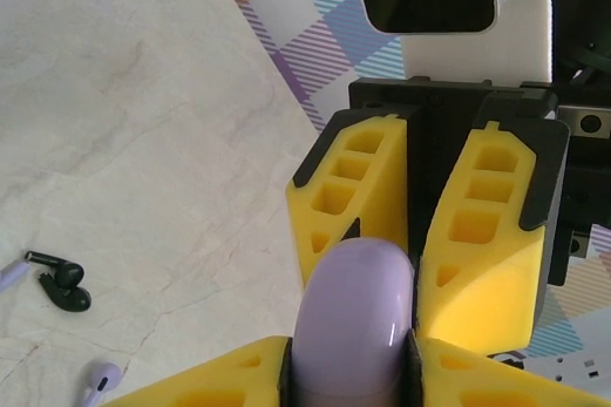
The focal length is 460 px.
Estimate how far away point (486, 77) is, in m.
0.165
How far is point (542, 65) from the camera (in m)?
0.155
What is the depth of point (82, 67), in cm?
36.6
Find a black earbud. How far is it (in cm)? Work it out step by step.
Location: (59, 285)
Edge pixels: (49, 256), (82, 311)
Size in the image = √((82 - 49)² + (311 - 256)²) = 64 px
Actual size ≈ 3.8 cm
Distance = focal length × actual size / size in the image = 460 × 3.8 / 64 = 27.3 cm
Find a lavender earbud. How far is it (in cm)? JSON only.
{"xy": [106, 377], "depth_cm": 26.1}
